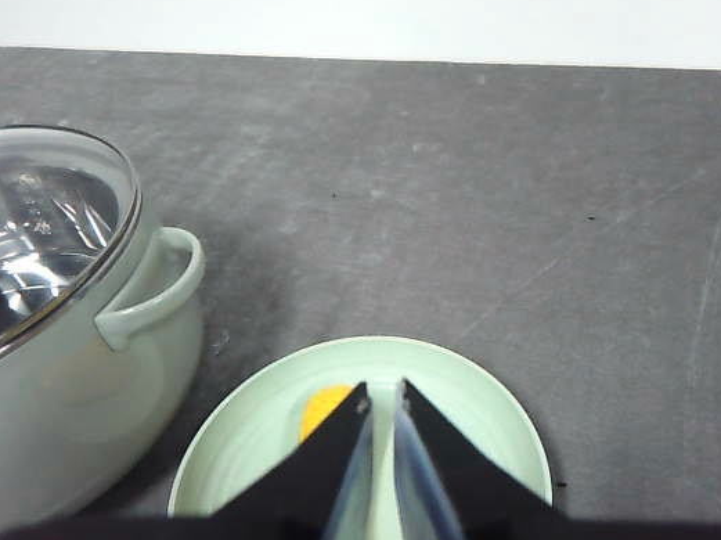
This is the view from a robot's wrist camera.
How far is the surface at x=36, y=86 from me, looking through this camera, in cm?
84.6 cm

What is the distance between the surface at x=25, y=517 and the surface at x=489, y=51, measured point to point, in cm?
65.3 cm

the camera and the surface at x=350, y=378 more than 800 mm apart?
no

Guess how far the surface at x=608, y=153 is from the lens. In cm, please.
57.4 cm

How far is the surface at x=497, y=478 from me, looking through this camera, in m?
0.089 m

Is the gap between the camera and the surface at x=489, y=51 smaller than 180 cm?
yes

